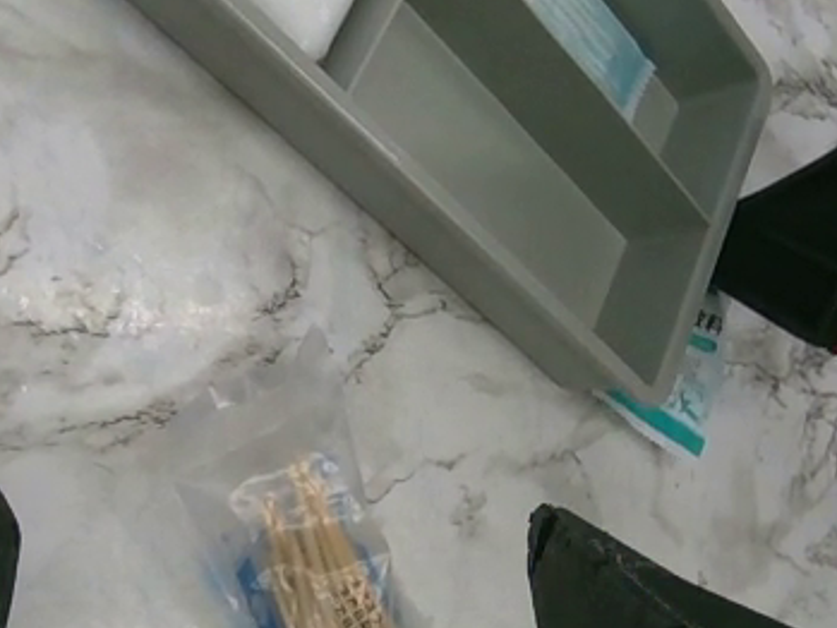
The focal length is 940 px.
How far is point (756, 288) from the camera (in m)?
0.322
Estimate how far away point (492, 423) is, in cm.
30.5
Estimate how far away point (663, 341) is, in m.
0.307
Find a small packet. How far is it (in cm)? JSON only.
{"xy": [272, 492], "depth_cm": 25.5}
